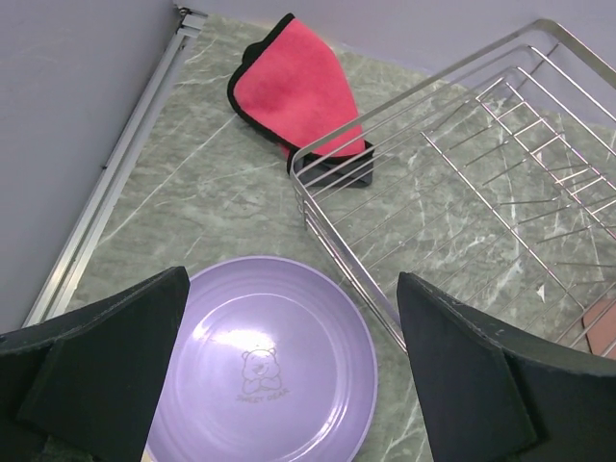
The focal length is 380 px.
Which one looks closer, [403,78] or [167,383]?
[167,383]

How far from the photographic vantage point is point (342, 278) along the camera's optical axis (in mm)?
418

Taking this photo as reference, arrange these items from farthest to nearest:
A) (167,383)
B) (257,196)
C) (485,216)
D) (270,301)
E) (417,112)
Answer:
1. (417,112)
2. (485,216)
3. (257,196)
4. (270,301)
5. (167,383)

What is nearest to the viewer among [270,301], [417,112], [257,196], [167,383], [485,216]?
[167,383]

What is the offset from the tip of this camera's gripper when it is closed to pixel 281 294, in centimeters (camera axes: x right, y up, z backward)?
(-1.8, -3.9, -20.4)

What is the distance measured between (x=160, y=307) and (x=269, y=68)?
391 mm

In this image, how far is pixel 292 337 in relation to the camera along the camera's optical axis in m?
0.344

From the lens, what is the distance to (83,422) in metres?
0.082

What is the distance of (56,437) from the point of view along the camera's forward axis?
74 millimetres

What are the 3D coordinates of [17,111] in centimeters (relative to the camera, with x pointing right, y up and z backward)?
(-24.5, 10.4, -31.6)

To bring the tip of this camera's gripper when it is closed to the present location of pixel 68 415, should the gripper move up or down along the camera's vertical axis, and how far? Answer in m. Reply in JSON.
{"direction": "down", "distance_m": 0.020}

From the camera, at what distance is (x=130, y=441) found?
0.104 metres

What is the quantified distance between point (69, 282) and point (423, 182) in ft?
1.374

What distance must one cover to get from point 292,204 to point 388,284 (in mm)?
143

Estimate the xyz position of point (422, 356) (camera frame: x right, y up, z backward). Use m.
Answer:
(0.036, -0.039, -0.117)

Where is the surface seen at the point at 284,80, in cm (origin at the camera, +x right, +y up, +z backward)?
(-2.7, 18.5, -45.3)

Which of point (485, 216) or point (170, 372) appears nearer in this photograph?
point (170, 372)

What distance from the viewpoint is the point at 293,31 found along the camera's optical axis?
45.8 centimetres

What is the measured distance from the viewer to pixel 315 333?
1.135 feet

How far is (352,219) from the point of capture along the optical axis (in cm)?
44.6

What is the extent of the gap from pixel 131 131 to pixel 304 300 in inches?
12.32

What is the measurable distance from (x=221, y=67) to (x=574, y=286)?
526mm

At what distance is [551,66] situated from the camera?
500mm

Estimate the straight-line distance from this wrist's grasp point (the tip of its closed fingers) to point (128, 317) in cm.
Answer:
6.4

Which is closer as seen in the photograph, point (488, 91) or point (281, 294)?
point (281, 294)

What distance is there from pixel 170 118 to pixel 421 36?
34.7 centimetres

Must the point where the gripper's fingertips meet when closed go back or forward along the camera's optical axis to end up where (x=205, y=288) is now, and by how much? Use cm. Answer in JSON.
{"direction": "forward", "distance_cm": 18.7}
